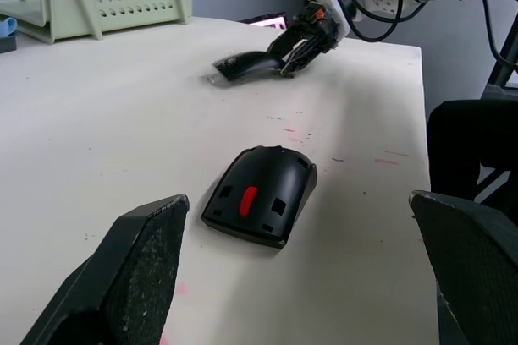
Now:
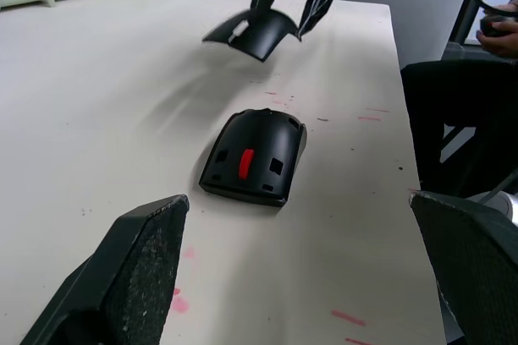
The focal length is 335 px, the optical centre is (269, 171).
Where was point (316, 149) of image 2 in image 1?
[327, 190]
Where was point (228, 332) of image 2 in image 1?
out of view
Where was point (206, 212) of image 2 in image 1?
[204, 247]
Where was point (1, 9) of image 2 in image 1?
[55, 41]
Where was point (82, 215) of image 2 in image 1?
[84, 240]
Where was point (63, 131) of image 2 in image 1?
[83, 155]
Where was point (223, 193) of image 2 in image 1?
[223, 229]
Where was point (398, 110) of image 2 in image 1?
[418, 155]
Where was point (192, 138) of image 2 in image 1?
[204, 170]
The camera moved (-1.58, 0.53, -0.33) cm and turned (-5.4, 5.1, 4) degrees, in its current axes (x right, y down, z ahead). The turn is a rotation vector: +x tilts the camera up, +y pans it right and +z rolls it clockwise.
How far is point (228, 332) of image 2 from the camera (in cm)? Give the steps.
Match in image 1: out of view, so can't triangulate
Estimated depth ≈ 14.5 cm
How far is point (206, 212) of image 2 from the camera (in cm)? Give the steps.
Match in image 1: (204, 247)
Lens distortion: small
With the camera's turn undone = (204, 247) rotated by (5.4, -5.1, -4) degrees = (178, 221)
Disparity in x = 178 - 206 = -28 px
Pixels from centre = 178 - 269 = -91 px
Depth = (focal length · move right - pixels from centre · move ahead) / disparity = (335 · (-1.58) - (-91) · (-0.33)) / (-28) = (-529.3 - 30.03) / (-28) = -559.33 / (-28) = 20.0 cm
